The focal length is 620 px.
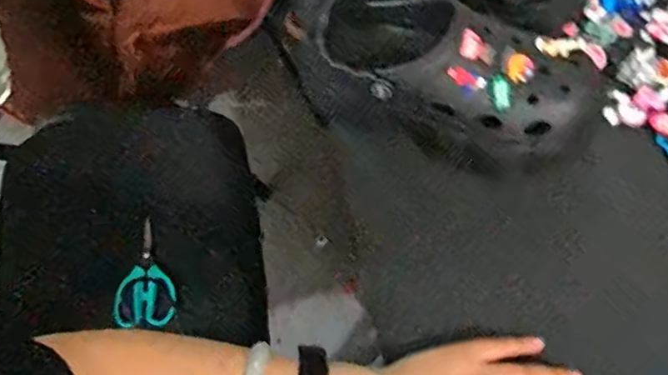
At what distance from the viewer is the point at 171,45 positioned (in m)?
1.051

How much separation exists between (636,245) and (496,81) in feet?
0.612

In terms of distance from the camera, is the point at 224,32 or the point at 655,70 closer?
the point at 655,70

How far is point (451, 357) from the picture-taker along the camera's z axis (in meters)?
0.458

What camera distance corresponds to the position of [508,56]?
1.598 ft

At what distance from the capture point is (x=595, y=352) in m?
0.515

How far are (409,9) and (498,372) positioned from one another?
0.968 ft

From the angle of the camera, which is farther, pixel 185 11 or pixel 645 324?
pixel 185 11

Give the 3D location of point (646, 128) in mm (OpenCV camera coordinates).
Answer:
(273, -51, 547)

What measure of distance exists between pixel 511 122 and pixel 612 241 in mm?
142

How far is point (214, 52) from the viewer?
3.515ft

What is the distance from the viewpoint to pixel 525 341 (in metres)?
0.474

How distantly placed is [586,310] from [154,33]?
811mm

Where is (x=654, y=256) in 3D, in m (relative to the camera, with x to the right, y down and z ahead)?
(0.263, 0.056, 0.514)

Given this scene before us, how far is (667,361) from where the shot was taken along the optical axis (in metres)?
0.490

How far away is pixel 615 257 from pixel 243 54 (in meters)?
0.741

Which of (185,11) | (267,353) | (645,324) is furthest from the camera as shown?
(185,11)

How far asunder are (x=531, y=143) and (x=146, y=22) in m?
0.747

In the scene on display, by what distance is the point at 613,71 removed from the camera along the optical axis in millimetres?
566

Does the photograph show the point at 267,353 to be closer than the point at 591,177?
Yes

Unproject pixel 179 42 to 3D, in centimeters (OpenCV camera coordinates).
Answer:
(-26.4, -24.8, 105.1)

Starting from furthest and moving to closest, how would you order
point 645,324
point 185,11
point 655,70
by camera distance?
1. point 185,11
2. point 655,70
3. point 645,324

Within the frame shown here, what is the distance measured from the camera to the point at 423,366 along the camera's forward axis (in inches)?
17.99
